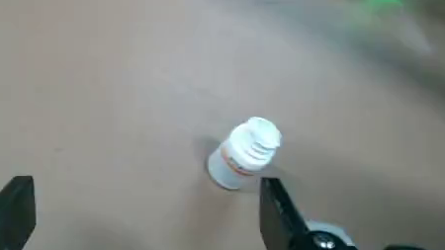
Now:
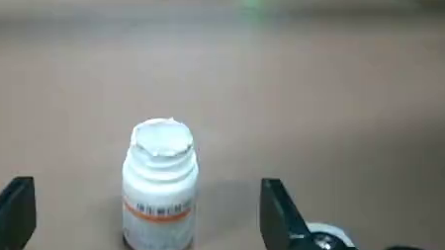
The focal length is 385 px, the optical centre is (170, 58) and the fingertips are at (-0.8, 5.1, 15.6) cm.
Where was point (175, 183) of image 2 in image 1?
[256, 160]
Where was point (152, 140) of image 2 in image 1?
[258, 132]
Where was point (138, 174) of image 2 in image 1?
[241, 144]
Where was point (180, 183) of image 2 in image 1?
[258, 161]
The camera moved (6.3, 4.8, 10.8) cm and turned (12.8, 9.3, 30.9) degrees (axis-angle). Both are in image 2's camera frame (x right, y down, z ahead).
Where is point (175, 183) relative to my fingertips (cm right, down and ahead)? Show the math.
Match in image 1: (256, 160)
Lens distortion: small
With the camera's turn undone = (256, 160) rotated by (-12.8, -9.3, -30.9) degrees = (263, 203)
Shift in x = 263 - 175 = 88 px
Pixels from centre = 263 - 170 = 93 px
Depth = (focal length · move right - pixels from centre · move ahead) / shift = (385 · 6.3 - 93 · 10.8) / 88 = (2425.5 - 1004.4) / 88 = 1421.1 / 88 = 16.1 cm
Right of the camera = (x - centre x) · depth / focal length = (175 - 170) · 16.1 / 385 = 0.2 cm
Down from the camera = (y - centre y) · depth / focal length = (183 - 58) · 16.1 / 385 = 5.2 cm
Offset = (right, down, depth) - fingertips = (0.2, 5.2, 16.1) - (-0.8, 5.1, 15.6) = (1.0, 0.1, 0.5) cm
Between the fingers? maybe
